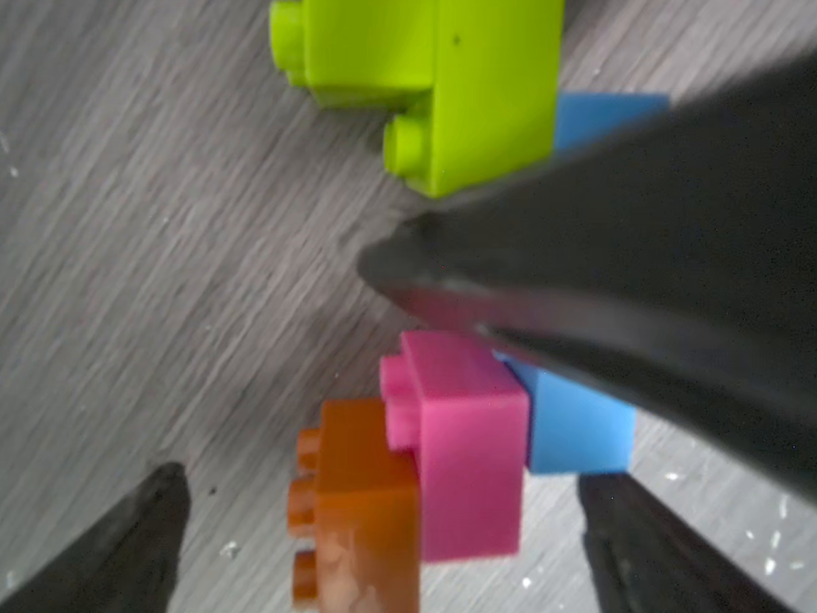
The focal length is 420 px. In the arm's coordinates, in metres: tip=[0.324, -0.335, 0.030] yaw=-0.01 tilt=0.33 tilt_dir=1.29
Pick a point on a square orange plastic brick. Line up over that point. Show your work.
Square orange plastic brick: pixel (364, 512)
Going straight down, the gripper lands at: (376, 490)
Gap right in the image ≈ -0.004 m
Gap up in the image ≈ 0.013 m (measured in the arm's xy plane; from this camera angle, the point appears below the landing spot)
Image right, in the arm's axes = (cos(yaw), sin(yaw)) = (cos(-0.01), sin(-0.01)) = (1.000, -0.010)
Image up, in the arm's axes = (-sin(yaw), cos(yaw)) = (0.010, 1.000)
Move = gap right · image right + gap up · image up = -0.004 · (1.000, -0.010) + 0.013 · (0.010, 1.000) = (-0.004, 0.013) m
Target = tip + move = (0.324, -0.335) + (-0.004, 0.013) = (0.320, -0.322) m
Distance to move = √((-0.004)² + 0.013²) = 0.014 m
Lined up to begin with (within 0.02 m)? 0.014 < 0.02, so yes
